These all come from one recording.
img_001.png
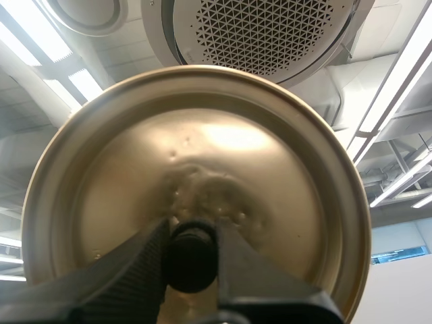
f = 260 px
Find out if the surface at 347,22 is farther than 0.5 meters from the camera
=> Yes.
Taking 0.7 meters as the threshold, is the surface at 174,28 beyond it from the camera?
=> Yes.
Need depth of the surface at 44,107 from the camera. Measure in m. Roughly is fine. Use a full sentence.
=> The surface at 44,107 lies at roughly 2.2 meters from the camera.
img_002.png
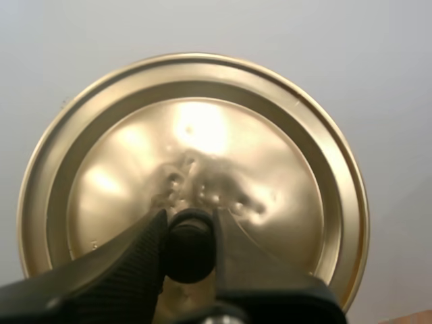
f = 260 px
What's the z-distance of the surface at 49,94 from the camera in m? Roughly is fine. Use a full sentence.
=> Seen from the camera, the surface at 49,94 lies at a depth of 0.3 meters.
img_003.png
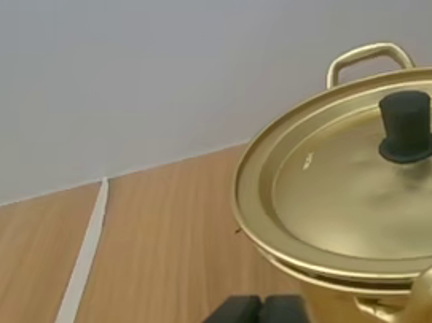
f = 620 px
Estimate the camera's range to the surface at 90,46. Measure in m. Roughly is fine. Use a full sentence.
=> In camera coordinates, the surface at 90,46 has a depth of 0.5 meters.
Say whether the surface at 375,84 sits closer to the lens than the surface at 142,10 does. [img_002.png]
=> No.
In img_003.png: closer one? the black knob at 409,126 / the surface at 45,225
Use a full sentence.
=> Between the black knob at 409,126 and the surface at 45,225, the one more in the foreground is the black knob at 409,126.
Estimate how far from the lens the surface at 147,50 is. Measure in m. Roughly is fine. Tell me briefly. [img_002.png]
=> The surface at 147,50 is at a depth of 0.3 meters.
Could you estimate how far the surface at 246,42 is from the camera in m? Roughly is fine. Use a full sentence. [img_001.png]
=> Seen from the camera, the surface at 246,42 lies at a depth of 1.1 meters.
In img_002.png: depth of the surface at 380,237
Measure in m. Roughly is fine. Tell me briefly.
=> The surface at 380,237 sits 0.5 meters from the camera.
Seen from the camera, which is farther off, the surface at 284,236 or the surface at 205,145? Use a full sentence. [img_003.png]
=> Of the surface at 284,236 and the surface at 205,145, the more distant from the viewpoint is the surface at 205,145.
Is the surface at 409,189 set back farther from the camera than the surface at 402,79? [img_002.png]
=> Yes.
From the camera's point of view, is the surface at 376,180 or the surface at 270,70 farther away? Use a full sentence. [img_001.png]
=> Of the surface at 270,70 and the surface at 376,180, the more remote from the camera is the surface at 376,180.
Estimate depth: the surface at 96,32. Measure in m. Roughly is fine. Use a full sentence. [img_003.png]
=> In camera coordinates, the surface at 96,32 has a depth of 0.5 meters.
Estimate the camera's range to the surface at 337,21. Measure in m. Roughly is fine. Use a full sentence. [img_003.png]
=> The surface at 337,21 has a depth from the camera of 0.5 meters.
